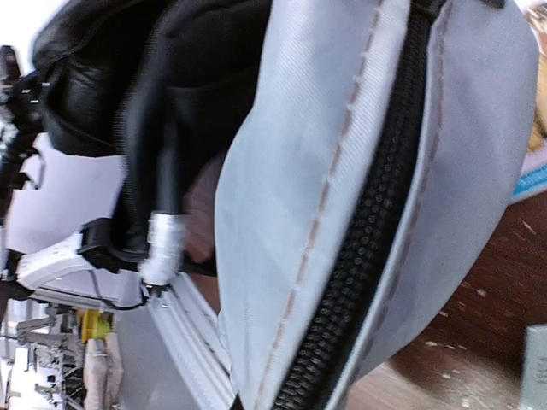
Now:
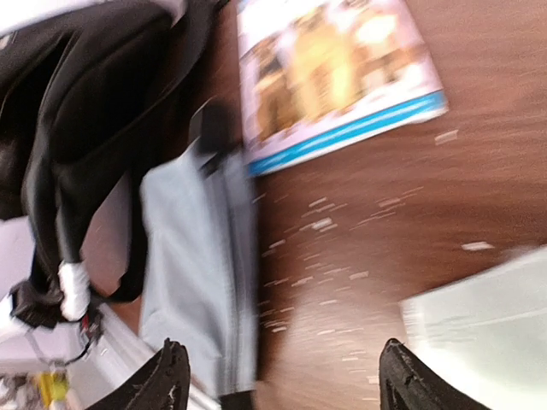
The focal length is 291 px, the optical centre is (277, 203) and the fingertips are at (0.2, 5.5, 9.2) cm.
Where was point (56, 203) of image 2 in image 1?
[163, 137]
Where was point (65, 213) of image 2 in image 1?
[174, 150]
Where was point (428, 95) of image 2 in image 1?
out of view
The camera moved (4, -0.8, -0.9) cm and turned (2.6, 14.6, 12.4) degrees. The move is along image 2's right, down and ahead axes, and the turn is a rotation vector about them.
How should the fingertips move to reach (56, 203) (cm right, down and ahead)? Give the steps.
Same point in image 1: (163, 137)
Lens distortion: too large to triangulate
Depth by eye ≈ 20.3 cm
Right of the camera ≈ -19.3 cm
Down from the camera ≈ 0.0 cm
From the fingertips = (right, down, depth) - fingertips = (-19.3, 0.0, 20.3) - (0.2, 5.5, 9.2) = (-19.5, -5.5, 11.1) cm
Between the fingers? no
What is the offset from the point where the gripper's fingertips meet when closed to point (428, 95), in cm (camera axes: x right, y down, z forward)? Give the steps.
Same point in image 1: out of view, so can't triangulate
Depth by eye ≈ 15.9 cm
Right of the camera ≈ 9.6 cm
Down from the camera ≈ -6.9 cm
From the fingertips = (right, down, depth) - fingertips = (9.6, -6.9, 15.9) - (0.2, 5.5, 9.2) = (9.4, -12.4, 6.7) cm
Between the fingers? no
